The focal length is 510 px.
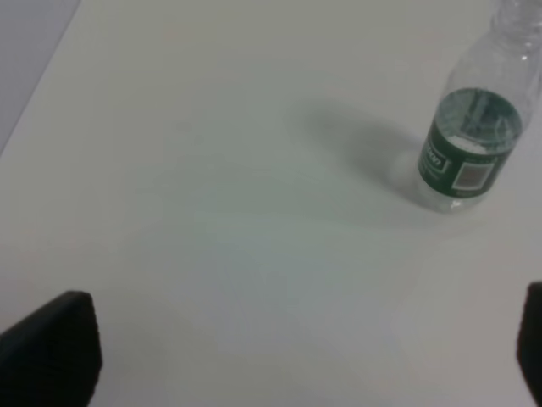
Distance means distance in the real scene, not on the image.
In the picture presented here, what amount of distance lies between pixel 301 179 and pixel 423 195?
0.349 feet

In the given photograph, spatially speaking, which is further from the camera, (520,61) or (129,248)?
(129,248)

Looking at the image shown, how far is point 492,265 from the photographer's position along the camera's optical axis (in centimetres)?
40.8

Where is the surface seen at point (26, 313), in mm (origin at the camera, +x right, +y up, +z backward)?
(-188, -81, -391)

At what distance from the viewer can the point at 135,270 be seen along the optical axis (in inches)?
16.20

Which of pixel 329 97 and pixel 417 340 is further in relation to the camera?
pixel 329 97

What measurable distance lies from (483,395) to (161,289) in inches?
9.55

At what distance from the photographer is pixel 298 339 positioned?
1.228 ft

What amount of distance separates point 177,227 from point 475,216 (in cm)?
25.2

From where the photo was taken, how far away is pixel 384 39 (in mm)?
577

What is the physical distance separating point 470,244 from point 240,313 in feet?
0.64

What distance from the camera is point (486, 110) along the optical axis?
0.34 m

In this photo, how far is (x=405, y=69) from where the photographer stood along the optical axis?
1.792 feet

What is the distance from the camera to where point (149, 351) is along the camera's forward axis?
1.219 feet

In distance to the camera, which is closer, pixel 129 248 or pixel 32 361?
pixel 32 361

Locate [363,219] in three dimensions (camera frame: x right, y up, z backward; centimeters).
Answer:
(7.4, -1.1, -43.7)

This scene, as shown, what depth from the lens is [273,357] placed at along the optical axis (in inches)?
14.44
